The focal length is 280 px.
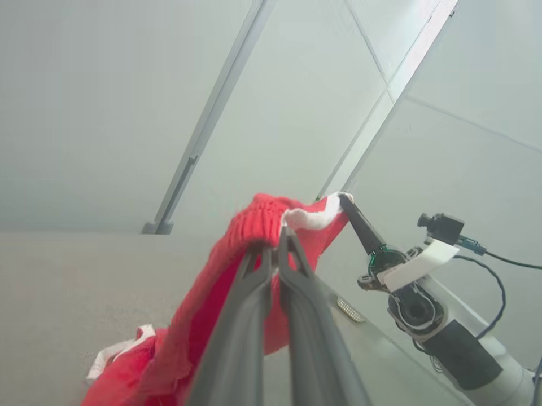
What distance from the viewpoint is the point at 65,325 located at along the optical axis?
0.330m

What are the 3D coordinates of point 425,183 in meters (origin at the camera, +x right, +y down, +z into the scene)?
(0.520, -0.067, 0.925)

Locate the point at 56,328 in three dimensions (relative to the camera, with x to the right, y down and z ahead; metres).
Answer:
(-0.252, 0.148, 0.319)

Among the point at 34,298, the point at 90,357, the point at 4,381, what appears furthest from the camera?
the point at 34,298

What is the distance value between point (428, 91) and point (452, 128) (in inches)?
6.18

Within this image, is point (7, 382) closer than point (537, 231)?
Yes

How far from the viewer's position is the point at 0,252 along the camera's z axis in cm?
38.4

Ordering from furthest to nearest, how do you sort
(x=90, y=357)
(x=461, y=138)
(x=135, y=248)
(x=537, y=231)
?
(x=461, y=138), (x=537, y=231), (x=135, y=248), (x=90, y=357)

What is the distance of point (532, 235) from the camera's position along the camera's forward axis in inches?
29.94

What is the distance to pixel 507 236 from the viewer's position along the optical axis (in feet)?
2.596

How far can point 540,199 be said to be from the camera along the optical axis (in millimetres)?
760

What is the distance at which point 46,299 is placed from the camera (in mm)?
347

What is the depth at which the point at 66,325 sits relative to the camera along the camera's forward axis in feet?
1.078

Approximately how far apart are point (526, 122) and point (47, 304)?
1197mm

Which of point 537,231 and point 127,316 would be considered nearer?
point 127,316

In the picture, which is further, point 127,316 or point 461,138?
point 461,138

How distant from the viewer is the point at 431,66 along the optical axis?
94.6cm

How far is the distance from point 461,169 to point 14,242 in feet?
3.655

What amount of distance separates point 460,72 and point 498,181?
383 mm

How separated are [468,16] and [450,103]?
0.298 m

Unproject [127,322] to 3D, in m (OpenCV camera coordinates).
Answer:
(-0.198, 0.165, 0.379)

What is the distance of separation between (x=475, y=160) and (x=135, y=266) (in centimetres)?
98.9

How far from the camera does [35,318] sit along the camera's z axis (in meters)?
0.317
